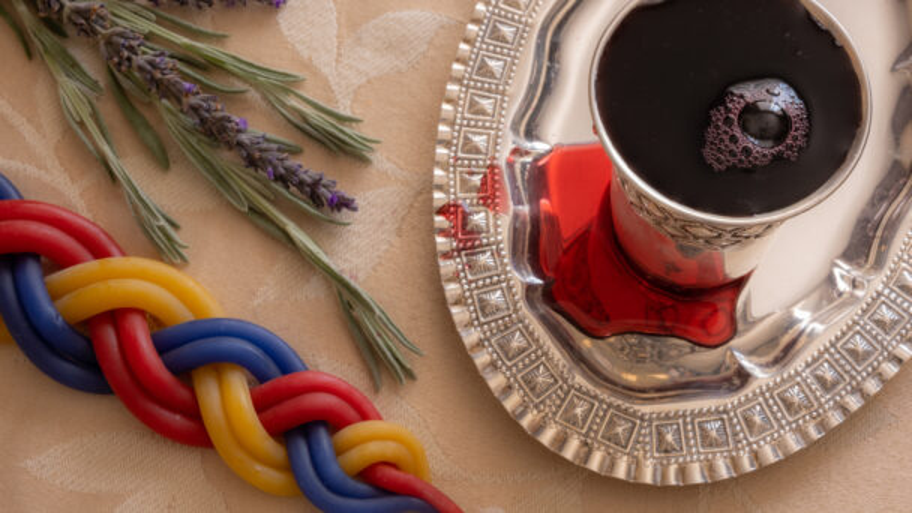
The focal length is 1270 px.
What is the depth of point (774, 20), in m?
0.284
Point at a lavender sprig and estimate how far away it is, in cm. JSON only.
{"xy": [215, 117], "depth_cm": 32.9}
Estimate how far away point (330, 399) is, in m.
0.316
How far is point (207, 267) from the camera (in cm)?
33.5
